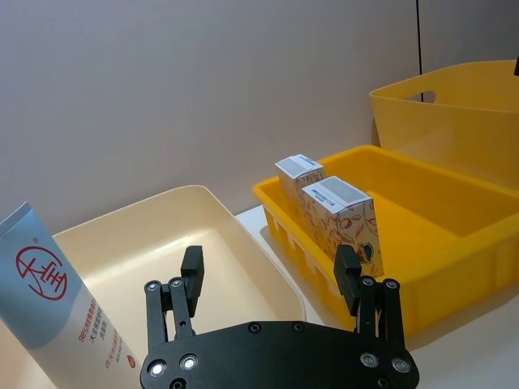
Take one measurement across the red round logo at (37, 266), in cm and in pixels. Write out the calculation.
Actual size ~ 3.8 cm
Endpoints: (21, 250), (64, 293)
Size in the image = sqrt((64 - 21)**2 + (293 - 250)**2) = 61 px
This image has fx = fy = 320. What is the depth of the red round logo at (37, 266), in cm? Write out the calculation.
Distance from the camera = focal length * actual size / size in the image = 320 * 3.8 / 61 = 19.9 cm
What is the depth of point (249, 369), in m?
0.11
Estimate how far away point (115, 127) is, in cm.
41.9
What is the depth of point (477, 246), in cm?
21.7
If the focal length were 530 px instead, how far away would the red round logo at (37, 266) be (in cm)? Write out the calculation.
Distance from the camera = focal length * actual size / size in the image = 530 * 3.8 / 61 = 33.0 cm
